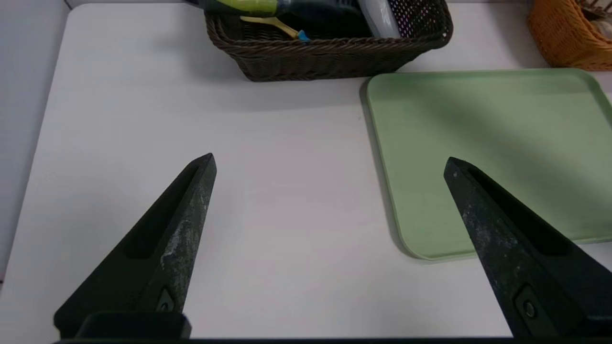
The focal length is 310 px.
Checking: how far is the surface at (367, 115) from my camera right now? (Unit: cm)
approx. 43.8 centimeters

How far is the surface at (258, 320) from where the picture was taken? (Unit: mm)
approx. 323 millimeters

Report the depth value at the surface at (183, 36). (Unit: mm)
approx. 469 millimeters

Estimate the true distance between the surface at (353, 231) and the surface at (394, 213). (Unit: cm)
approx. 5.6 centimeters

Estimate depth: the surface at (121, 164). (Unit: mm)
approx. 379 millimeters

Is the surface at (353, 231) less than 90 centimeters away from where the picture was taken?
yes

